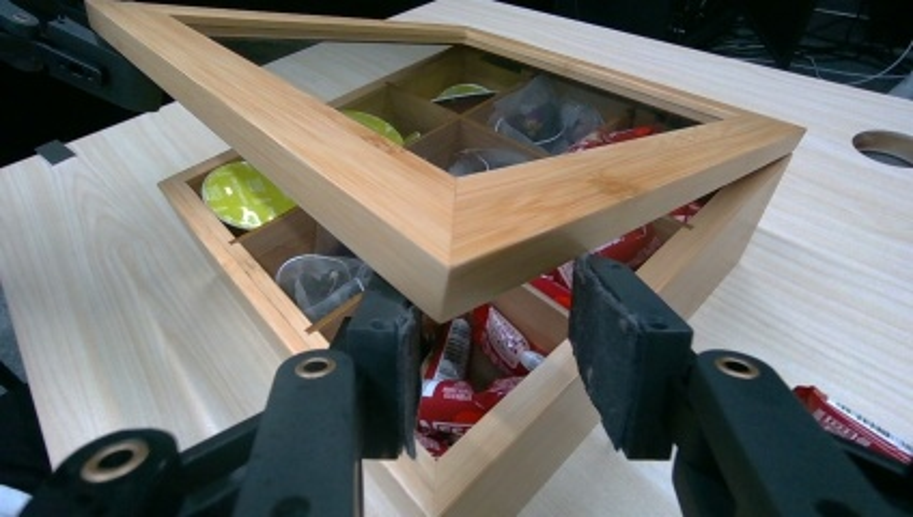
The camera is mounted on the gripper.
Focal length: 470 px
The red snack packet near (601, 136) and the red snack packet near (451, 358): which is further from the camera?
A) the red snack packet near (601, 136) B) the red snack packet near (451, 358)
A
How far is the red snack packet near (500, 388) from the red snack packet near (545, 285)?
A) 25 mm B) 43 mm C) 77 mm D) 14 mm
B
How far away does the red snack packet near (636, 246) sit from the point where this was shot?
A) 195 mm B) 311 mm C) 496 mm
A
